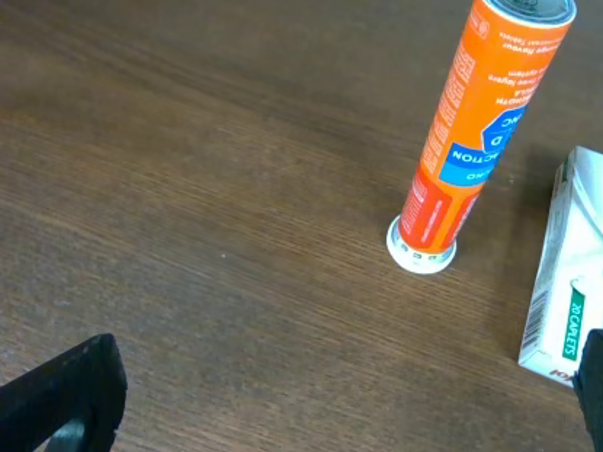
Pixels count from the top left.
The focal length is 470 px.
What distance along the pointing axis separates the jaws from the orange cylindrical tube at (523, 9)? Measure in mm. 68 mm.
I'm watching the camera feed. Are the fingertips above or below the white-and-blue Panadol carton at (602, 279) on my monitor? Below.
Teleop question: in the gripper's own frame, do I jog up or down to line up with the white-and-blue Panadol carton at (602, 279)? Down.
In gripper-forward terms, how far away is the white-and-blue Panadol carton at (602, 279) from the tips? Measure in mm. 98 mm.
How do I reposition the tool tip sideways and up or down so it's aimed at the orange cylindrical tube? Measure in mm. 47 mm right; 60 mm up.
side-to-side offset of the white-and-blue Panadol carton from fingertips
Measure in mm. 109 mm right.
